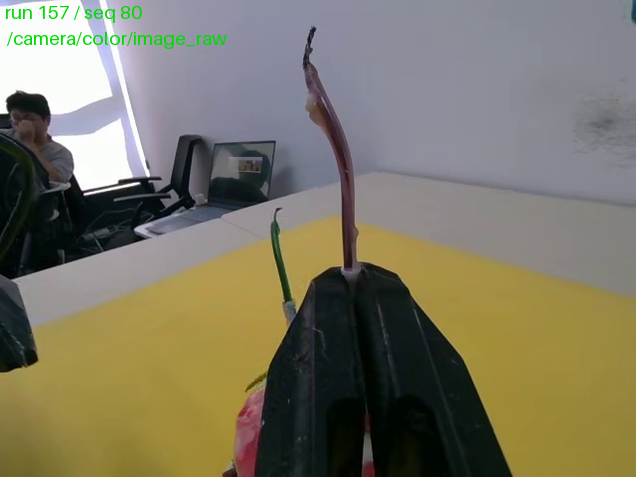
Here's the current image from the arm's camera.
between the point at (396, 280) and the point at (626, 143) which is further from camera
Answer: The point at (626, 143).
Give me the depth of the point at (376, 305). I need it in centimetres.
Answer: 7.4 centimeters.
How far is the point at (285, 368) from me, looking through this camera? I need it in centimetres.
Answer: 6.4 centimeters.
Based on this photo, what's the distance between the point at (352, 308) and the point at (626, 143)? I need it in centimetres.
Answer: 63.6 centimeters.
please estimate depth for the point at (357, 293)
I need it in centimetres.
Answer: 8.2 centimeters.
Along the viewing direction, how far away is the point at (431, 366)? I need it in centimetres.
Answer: 6.3 centimeters.
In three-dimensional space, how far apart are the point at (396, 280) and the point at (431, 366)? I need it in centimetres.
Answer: 2.3 centimeters.
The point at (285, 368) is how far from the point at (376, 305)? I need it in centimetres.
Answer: 2.1 centimeters.
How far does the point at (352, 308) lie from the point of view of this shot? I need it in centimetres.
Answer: 7.5 centimeters.
